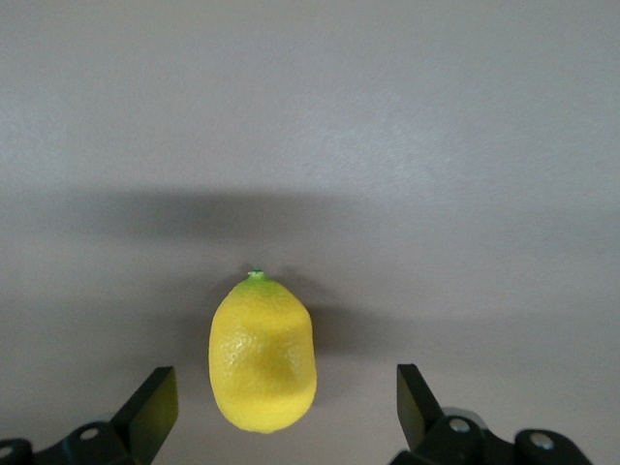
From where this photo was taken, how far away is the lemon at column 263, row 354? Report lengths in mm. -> 189 millimeters
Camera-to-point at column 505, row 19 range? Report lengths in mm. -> 215 millimeters
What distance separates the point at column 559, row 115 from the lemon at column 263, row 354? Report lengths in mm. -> 220 millimeters
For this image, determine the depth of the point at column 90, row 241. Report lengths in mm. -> 234 millimeters
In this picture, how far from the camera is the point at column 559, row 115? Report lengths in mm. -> 222 millimeters
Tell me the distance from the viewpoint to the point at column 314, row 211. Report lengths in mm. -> 231 millimeters
